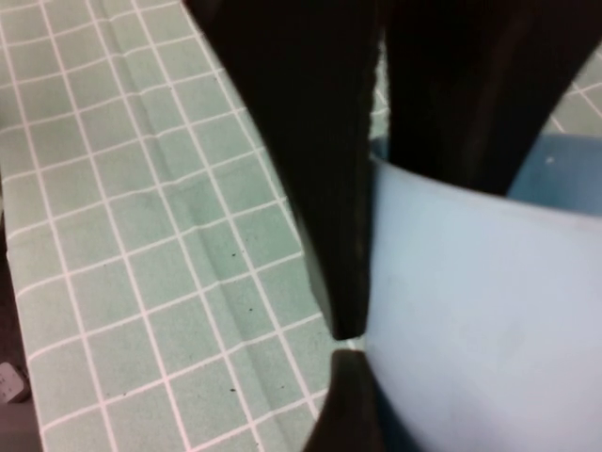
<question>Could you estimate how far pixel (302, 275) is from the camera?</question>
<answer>0.37 m</answer>
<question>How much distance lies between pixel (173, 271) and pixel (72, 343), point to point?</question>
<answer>0.07 m</answer>
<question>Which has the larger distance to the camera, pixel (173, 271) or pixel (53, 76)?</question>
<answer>pixel (53, 76)</answer>
